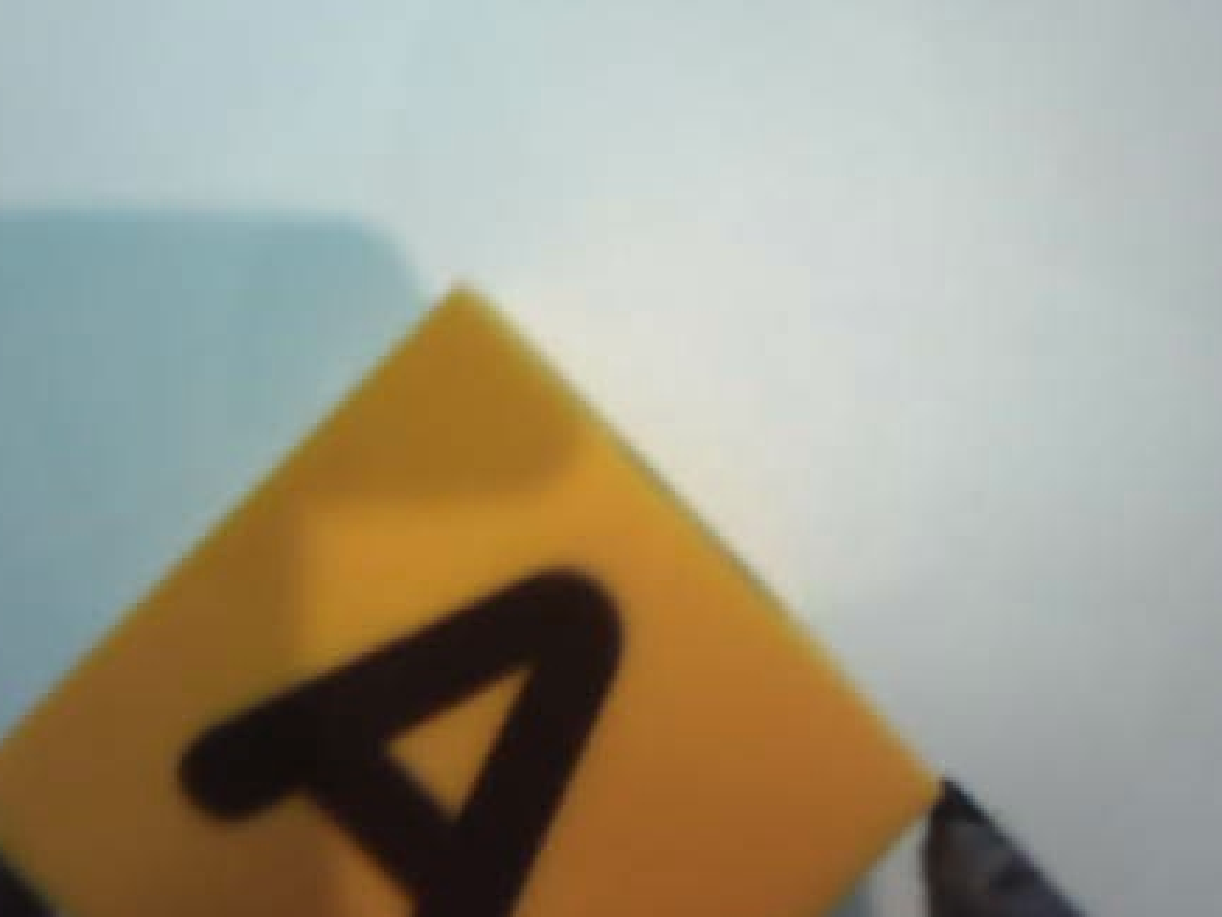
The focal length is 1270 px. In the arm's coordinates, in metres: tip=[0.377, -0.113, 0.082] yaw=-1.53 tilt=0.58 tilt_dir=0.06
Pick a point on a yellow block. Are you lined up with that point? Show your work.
Yellow block: pixel (458, 716)
Where the gripper would land: (485, 824)
Offset right in the picture: about -0.002 m
Offset up in the picture: about 0.010 m
Picture right, in the arm's axes = (cos(yaw), sin(yaw)) = (cos(-1.53), sin(-1.53)) = (0.041, -0.999)
Picture up, in the arm's axes = (-sin(yaw), cos(yaw)) = (0.999, 0.041)
Move = offset right * picture right + offset up * picture up = -0.002 * (0.041, -0.999) + 0.010 * (0.999, 0.041) = (0.010, 0.002) m
New position = tip + move = (0.377, -0.113) + (0.010, 0.002) = (0.387, -0.111) m
Length of the move = sqrt(0.010^2 + 0.002^2) = 0.010 m
Lined up (within 0.02 m)? 0.010 < 0.02, so yes
